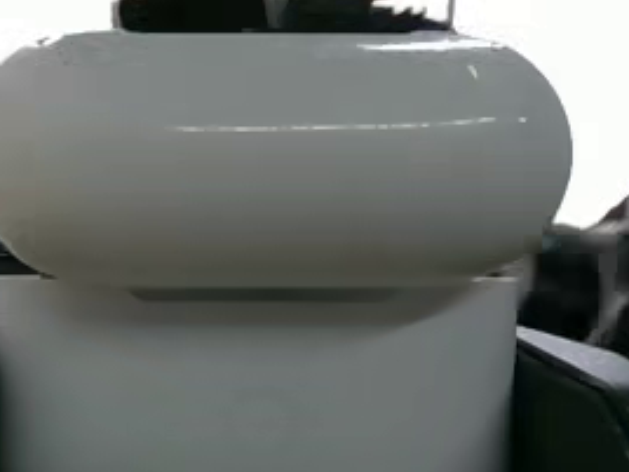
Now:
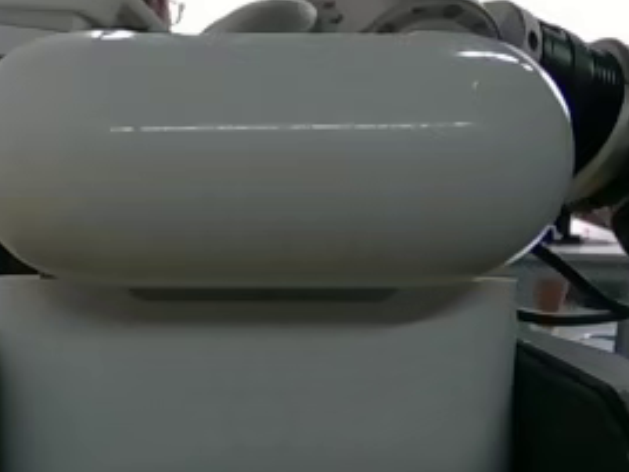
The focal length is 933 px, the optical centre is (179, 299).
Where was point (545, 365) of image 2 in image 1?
on the gripper
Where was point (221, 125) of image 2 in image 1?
moved
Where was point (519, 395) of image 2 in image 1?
on the gripper
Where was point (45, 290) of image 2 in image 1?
on the gripper
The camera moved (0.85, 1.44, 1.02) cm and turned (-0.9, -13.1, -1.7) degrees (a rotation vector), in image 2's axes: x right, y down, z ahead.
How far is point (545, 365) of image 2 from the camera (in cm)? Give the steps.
Same point in image 1: it moves with the camera, so can't triangulate
Depth ≈ 8.7 cm
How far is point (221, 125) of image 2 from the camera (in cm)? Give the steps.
Same point in image 1: it moved, so can't triangulate
Depth ≈ 7.7 cm
